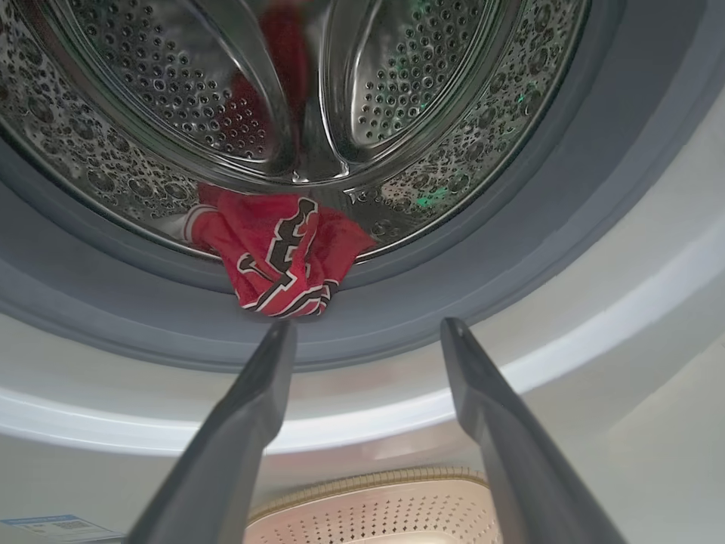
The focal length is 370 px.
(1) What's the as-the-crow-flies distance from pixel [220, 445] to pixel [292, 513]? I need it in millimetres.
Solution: Roughly 302 millimetres.
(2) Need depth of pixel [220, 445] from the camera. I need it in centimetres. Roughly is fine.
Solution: Roughly 7 centimetres.
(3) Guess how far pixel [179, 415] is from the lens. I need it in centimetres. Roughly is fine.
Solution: Roughly 23 centimetres.
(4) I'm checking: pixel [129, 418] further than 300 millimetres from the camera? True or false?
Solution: False.
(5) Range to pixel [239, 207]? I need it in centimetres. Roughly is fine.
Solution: Roughly 26 centimetres.
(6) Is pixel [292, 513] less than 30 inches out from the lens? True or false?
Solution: True.
